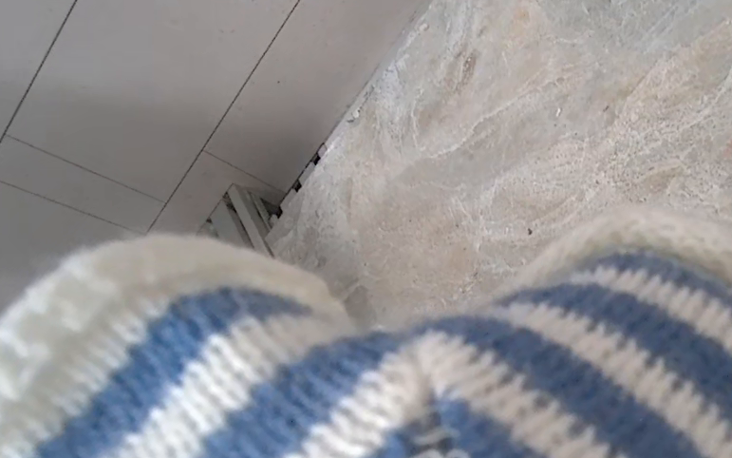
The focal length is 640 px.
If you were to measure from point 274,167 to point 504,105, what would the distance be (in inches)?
10.89

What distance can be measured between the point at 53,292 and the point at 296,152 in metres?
0.616

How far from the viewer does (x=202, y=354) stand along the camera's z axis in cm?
6.7

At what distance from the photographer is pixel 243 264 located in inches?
3.00

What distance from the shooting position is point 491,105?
48.6cm

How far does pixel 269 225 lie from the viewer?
66.6cm

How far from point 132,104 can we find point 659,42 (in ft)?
1.364

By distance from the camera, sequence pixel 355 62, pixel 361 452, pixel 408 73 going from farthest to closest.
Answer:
1. pixel 355 62
2. pixel 408 73
3. pixel 361 452

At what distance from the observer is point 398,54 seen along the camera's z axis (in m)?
0.575

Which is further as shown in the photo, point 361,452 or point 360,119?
point 360,119

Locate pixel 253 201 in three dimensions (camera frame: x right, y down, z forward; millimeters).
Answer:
(-97, -16, 687)

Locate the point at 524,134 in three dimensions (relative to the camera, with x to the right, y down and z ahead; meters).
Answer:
(0.111, -0.060, 0.457)

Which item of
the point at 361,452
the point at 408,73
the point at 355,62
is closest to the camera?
the point at 361,452

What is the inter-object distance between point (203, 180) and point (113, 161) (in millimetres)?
69

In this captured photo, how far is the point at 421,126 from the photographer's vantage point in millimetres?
532

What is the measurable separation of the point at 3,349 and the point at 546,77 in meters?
0.431

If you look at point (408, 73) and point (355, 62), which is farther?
point (355, 62)

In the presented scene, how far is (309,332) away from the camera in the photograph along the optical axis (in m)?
0.068

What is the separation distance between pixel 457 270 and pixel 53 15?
326mm

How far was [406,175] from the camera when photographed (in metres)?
0.528

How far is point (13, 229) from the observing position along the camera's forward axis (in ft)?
2.120

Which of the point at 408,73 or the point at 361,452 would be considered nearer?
the point at 361,452

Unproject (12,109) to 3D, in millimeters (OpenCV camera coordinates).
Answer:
(-243, -70, 595)
